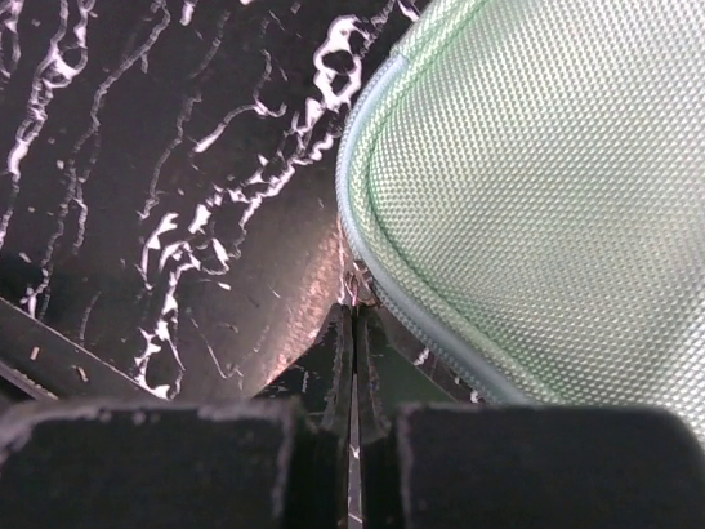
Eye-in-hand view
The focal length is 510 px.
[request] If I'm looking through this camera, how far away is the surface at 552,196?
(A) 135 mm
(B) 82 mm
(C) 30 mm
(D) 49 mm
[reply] A
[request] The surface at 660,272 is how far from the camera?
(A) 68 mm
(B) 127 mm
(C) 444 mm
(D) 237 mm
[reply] B
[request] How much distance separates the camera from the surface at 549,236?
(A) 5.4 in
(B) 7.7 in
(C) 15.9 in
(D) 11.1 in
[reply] A
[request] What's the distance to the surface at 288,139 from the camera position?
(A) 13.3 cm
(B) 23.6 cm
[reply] B
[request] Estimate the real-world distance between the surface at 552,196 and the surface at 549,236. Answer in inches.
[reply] 0.4 in
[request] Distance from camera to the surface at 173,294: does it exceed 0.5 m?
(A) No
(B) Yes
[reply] A
